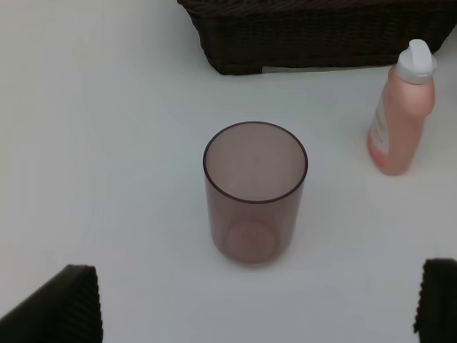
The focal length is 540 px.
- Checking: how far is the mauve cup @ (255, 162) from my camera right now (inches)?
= 15.7
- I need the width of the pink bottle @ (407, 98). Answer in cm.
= 4.0
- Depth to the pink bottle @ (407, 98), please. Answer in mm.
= 413
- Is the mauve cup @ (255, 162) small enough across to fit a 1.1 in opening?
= no
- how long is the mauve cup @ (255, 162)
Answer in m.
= 0.105
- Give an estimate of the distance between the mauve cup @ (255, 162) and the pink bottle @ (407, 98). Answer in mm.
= 127
